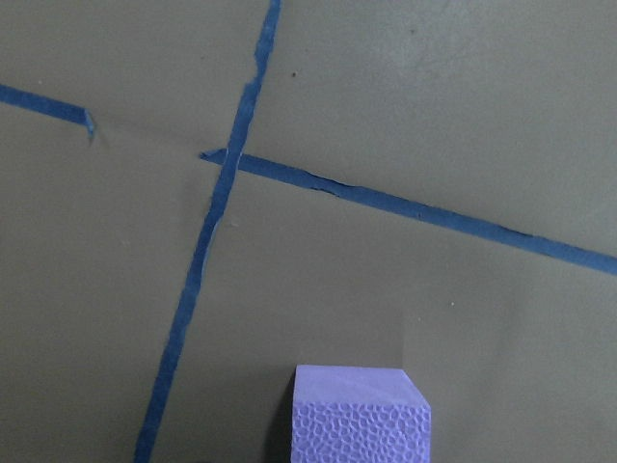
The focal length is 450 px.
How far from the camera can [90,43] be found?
0.263 metres

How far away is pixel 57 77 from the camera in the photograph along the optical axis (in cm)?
26.3

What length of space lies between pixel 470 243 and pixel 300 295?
103 millimetres

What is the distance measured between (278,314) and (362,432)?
8.4 cm

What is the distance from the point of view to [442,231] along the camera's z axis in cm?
25.8

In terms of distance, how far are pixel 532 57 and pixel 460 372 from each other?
189mm

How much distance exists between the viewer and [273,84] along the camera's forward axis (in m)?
0.261

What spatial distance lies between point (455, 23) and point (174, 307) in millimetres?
234

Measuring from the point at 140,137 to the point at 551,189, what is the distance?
0.794 feet

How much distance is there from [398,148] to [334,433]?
0.515ft

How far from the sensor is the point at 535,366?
0.256 metres

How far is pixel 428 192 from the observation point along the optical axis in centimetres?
25.9

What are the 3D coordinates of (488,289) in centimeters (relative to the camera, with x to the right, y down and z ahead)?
(10.3, 3.5, 25.7)

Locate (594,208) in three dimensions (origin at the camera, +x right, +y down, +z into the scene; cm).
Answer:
(16.5, -1.2, 25.8)

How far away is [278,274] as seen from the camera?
0.849 feet

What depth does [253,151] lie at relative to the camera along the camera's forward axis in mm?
261

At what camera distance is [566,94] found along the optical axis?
0.260 meters

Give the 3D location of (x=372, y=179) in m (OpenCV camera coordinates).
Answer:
(0.037, -0.029, 0.260)
